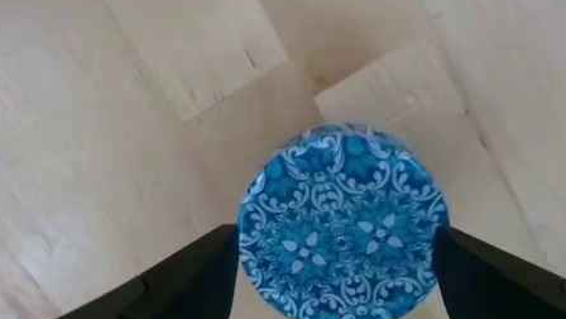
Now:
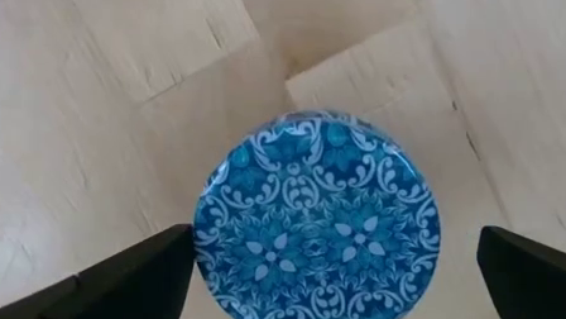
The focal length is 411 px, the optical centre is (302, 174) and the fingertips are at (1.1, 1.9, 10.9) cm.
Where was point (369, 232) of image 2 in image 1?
[388, 227]
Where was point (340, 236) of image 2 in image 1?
[363, 232]
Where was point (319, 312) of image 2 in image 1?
[348, 299]
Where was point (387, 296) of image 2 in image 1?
[407, 283]
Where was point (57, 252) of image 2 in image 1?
[116, 255]
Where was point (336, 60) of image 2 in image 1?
[358, 76]
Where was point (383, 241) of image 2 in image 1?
[400, 234]
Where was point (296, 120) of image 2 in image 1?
[320, 135]
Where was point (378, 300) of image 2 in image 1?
[399, 286]
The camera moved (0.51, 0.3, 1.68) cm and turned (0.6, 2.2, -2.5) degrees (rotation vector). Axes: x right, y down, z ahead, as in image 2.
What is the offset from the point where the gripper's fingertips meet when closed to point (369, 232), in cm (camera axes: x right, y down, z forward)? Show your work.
Match in image 1: (388, 227)
Lens distortion: small
With the camera's turn undone = (388, 227) rotated by (-0.6, -2.2, 2.5) degrees = (369, 234)
Shift in y = 234 - 232 = 2 px, too small to triangulate
Estimated depth ≈ 10.1 cm
Right of the camera = (x - centre x) · depth / focal length = (369 - 302) · 10.1 / 411 = 1.6 cm
Down from the camera = (y - centre y) · depth / focal length = (232 - 174) · 10.1 / 411 = 1.4 cm
From the fingertips = (right, down, depth) - fingertips = (1.6, 1.4, 10.1) - (1.1, 1.9, 10.9) = (0.5, -0.5, -0.8) cm
Between the fingers? yes
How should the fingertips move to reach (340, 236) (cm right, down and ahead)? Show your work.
Match in image 1: (363, 232)
Lens distortion: small
With the camera's turn undone = (363, 232) rotated by (-0.6, -2.2, 2.5) degrees = (344, 238)
Shift in x = 344 - 340 = 4 px, too small to triangulate
Estimated depth ≈ 10.1 cm
Right of the camera = (x - centre x) · depth / focal length = (340 - 302) · 10.1 / 411 = 0.9 cm
Down from the camera = (y - centre y) · depth / focal length = (236 - 174) · 10.1 / 411 = 1.5 cm
From the fingertips = (right, down, depth) - fingertips = (0.9, 1.5, 10.1) - (1.1, 1.9, 10.9) = (-0.2, -0.4, -0.8) cm
Between the fingers? yes
